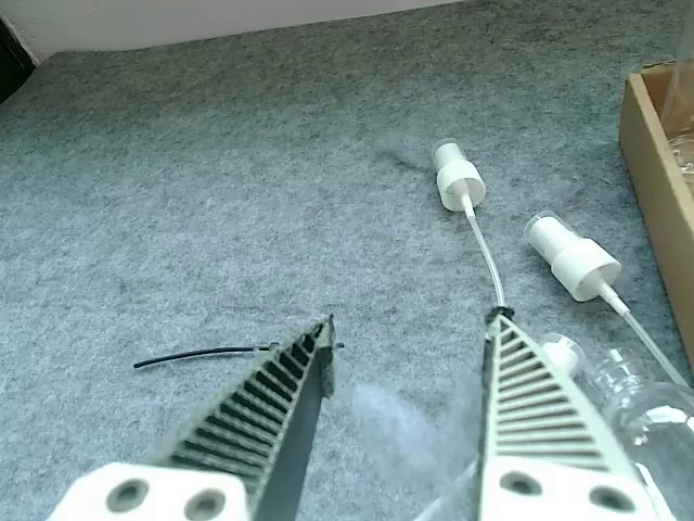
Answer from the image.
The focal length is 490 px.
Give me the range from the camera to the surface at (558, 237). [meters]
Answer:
0.216
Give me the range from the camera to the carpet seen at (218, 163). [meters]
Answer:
0.340
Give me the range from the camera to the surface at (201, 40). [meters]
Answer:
0.460
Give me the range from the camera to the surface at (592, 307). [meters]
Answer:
0.212
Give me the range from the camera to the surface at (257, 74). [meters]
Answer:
0.399
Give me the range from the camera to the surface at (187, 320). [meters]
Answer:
0.262
